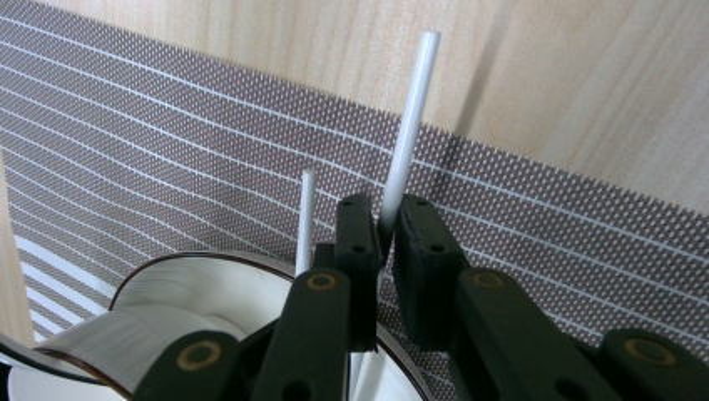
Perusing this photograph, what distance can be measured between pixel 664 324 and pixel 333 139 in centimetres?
12.9

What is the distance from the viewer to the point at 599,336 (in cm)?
12.7

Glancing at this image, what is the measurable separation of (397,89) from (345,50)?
23mm

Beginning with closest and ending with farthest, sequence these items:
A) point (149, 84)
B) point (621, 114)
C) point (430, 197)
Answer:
point (621, 114) < point (430, 197) < point (149, 84)

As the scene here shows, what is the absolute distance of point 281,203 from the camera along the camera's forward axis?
0.157 m

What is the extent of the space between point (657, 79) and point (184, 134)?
0.568 feet

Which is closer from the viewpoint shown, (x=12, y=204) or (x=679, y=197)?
(x=679, y=197)

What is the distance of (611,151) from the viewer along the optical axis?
4.28 inches

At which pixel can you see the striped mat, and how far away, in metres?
(166, 142), 0.169 metres

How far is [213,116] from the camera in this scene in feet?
0.509

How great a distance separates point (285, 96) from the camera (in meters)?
0.140

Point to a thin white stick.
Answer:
[407, 142]

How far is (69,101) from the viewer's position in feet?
0.604

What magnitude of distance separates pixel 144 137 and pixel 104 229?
2.87 inches

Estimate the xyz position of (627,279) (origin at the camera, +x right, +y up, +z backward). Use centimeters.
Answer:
(9.0, -2.6, -11.8)

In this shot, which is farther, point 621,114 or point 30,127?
point 30,127

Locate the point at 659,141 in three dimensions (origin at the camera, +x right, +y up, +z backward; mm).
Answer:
(88, 17, -104)

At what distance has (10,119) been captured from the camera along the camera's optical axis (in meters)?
0.206

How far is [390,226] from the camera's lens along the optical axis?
0.097 meters
